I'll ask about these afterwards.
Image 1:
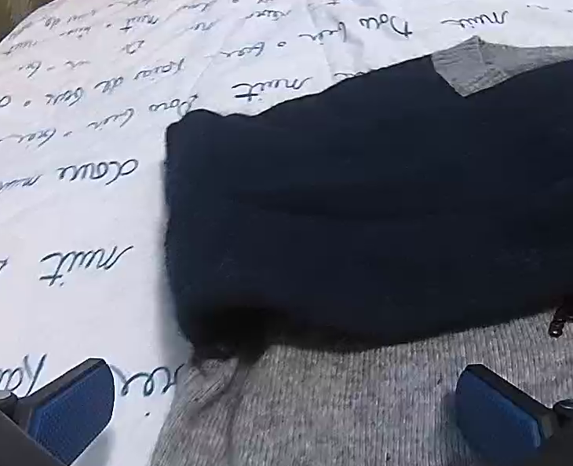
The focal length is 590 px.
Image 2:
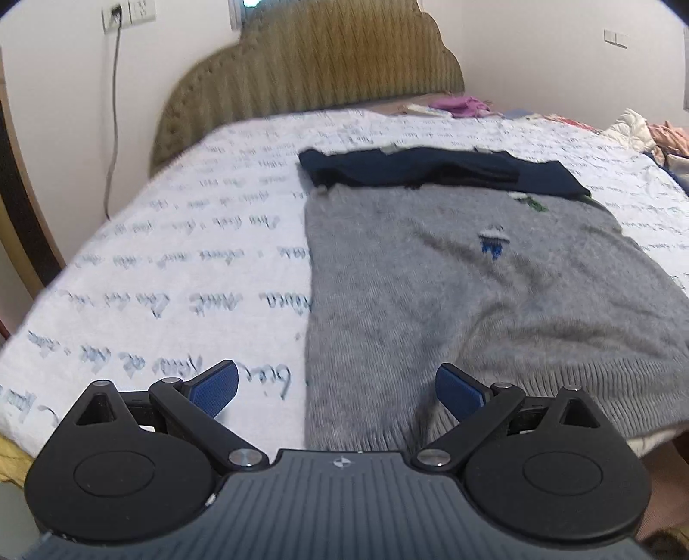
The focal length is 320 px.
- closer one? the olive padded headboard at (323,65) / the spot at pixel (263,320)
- The spot at pixel (263,320).
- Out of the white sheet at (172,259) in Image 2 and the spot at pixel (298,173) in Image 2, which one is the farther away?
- The spot at pixel (298,173) in Image 2.
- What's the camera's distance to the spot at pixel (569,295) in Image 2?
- 211 mm.
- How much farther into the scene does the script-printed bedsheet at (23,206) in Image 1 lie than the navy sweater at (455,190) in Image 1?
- 82 mm.
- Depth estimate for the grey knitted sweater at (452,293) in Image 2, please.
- 227 mm.
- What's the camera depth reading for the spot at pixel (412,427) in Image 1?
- 148 mm.
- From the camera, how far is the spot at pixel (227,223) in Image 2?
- 338 mm.
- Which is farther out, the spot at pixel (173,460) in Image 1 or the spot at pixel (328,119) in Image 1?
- The spot at pixel (328,119) in Image 1.
